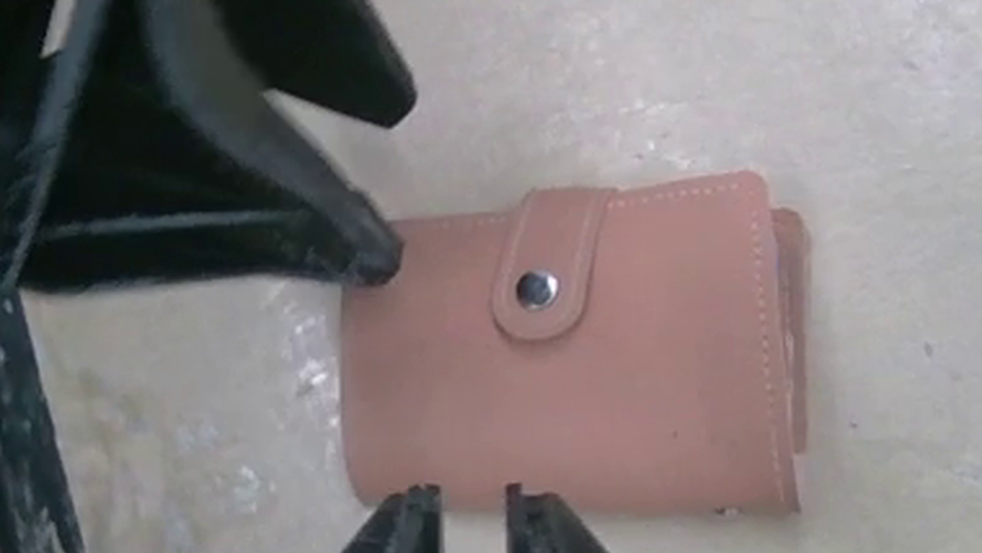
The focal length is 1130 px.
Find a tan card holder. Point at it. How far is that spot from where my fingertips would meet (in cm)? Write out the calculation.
Where the fingertips would meet: at (476, 467), depth: about 14.8 cm
Tan card holder: at (572, 355), depth: about 25.5 cm
Ahead = object depth - fingertip depth = 25.5 - 14.8 = 10.7 cm
Right of the fingertips: about 2.0 cm
Down from the fingertips: about -0.6 cm
Distance = sqrt(ahead^2 + right^2 + down^2) = sqrt(10.7^2 + 2.0^2 + (-0.6)^2) = 10.9 cm
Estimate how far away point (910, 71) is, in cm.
27.9
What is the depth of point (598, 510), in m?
0.256
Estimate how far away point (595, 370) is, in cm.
25.3
